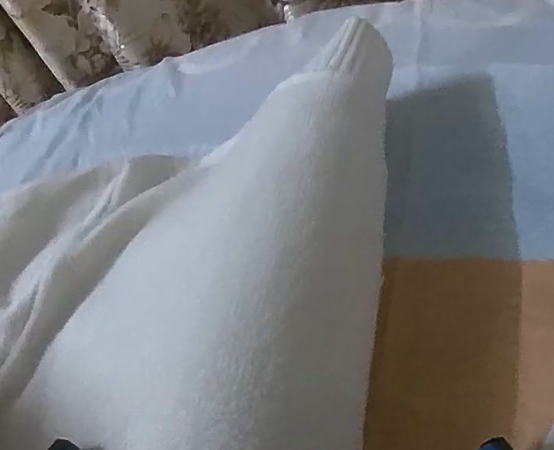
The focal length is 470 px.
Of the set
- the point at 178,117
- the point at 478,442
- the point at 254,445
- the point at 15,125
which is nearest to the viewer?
the point at 254,445

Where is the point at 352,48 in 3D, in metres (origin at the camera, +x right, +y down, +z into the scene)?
(0.030, -0.074, 0.186)

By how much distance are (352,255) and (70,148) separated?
304mm

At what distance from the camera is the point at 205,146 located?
0.905ft

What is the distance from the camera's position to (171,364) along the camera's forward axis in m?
0.110

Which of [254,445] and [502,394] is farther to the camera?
[502,394]

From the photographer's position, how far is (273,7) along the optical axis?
56.7cm

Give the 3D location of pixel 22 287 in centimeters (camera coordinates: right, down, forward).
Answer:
(-10.1, 2.1, 16.9)

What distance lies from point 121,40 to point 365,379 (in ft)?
1.876

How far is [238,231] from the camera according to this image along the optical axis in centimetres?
13.0

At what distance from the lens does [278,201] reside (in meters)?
0.135

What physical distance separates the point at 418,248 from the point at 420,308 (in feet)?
0.088

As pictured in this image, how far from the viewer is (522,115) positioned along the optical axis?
0.201 meters

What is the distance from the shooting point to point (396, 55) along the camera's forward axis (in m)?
0.270

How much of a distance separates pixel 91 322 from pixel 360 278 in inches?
3.53

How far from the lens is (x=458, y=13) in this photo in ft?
0.942

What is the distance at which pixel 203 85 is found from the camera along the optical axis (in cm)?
33.4

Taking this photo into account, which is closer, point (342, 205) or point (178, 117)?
point (342, 205)

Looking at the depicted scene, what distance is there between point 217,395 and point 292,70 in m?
0.246

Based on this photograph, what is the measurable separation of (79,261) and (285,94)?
0.100 m

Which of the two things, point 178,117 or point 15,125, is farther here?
point 15,125

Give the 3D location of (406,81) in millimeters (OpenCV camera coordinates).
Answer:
(70, -81, 247)

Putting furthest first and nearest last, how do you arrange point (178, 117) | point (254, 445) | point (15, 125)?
point (15, 125) > point (178, 117) > point (254, 445)
